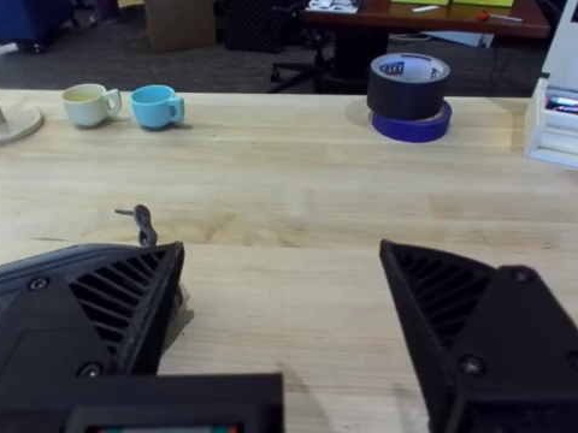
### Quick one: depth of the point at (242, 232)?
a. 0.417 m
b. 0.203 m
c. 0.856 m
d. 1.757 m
a. 0.417 m

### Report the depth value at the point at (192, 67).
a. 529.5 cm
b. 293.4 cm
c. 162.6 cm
b. 293.4 cm

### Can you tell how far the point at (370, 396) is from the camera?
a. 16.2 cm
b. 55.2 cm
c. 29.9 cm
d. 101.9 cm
c. 29.9 cm

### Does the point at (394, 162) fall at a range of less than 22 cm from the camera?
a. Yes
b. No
b. No

